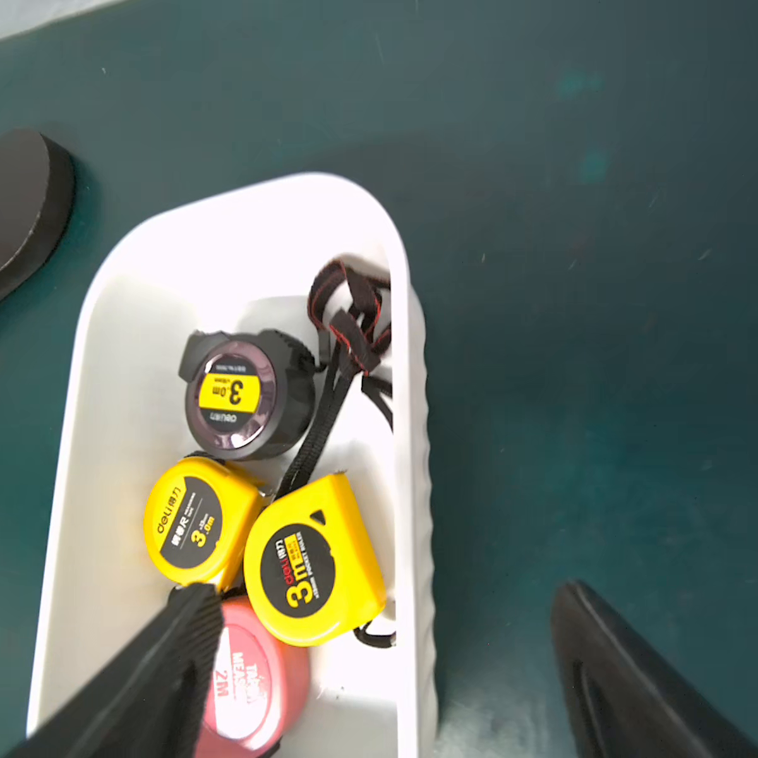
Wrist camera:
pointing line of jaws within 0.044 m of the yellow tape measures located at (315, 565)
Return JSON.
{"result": false}
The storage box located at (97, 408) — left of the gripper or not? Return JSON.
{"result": true}
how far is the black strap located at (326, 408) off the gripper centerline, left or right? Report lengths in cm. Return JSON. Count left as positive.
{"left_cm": 2.4}
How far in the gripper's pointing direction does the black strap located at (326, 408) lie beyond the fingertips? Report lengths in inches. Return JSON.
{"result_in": 4.7}
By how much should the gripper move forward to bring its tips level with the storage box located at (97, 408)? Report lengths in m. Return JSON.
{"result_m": 0.116}
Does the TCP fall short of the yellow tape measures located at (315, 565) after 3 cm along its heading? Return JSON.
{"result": true}
